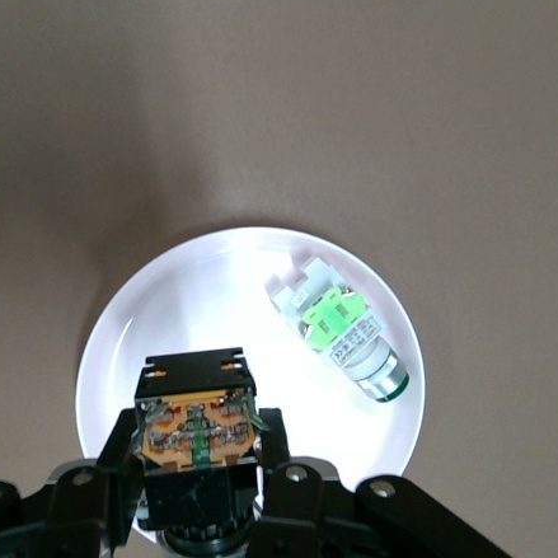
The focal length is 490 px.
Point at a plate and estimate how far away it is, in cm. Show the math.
Location: (200, 298)
Edge pixels: (92, 331), (423, 371)
Apparent span = sqrt((423 - 92)^2 + (371 - 331)^2) = 333 px
Actual span ≈ 17.5 cm
Depth = focal length * actual span / apparent span = 490 * 17.5 / 333 = 25.8 cm
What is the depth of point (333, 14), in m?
0.256
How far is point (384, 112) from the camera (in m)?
0.264
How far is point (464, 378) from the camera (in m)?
0.287
